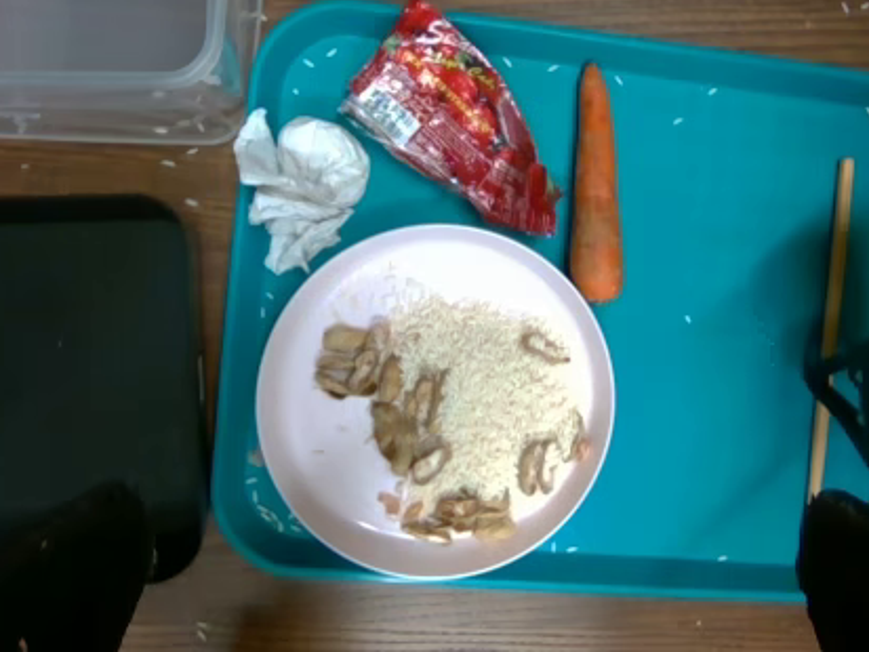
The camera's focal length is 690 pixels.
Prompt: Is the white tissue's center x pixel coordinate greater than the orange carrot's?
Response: No

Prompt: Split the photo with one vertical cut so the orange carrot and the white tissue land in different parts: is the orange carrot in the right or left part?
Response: Right

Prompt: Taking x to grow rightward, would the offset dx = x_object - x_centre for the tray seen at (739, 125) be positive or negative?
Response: Positive

